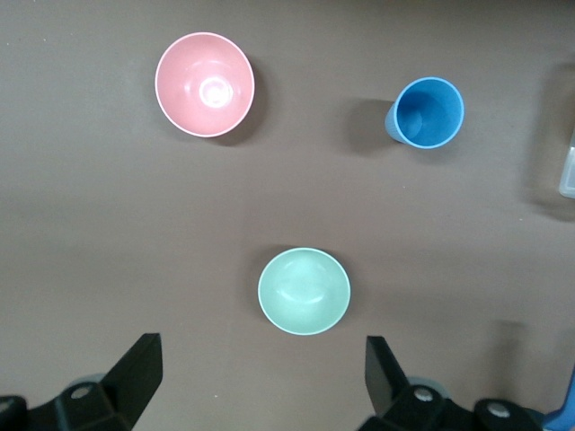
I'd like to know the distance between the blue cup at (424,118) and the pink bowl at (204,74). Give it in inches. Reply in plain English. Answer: The actual distance between the blue cup at (424,118) and the pink bowl at (204,74) is close to 12.9 inches.
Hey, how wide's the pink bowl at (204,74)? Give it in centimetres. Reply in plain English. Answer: For the pink bowl at (204,74), the width is 13.5 centimetres.
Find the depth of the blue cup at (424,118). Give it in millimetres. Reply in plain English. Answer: From the viewpoint of this photo, the blue cup at (424,118) is 503 millimetres away.
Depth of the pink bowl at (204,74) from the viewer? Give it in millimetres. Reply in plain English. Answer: The range from the camera to the pink bowl at (204,74) is 505 millimetres.
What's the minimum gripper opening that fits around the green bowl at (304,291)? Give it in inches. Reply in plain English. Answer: The width across the green bowl at (304,291) works out to 5.4 inches.
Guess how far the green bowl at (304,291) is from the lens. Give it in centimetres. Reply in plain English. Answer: Measured from the camera, the green bowl at (304,291) is 55.9 centimetres away.
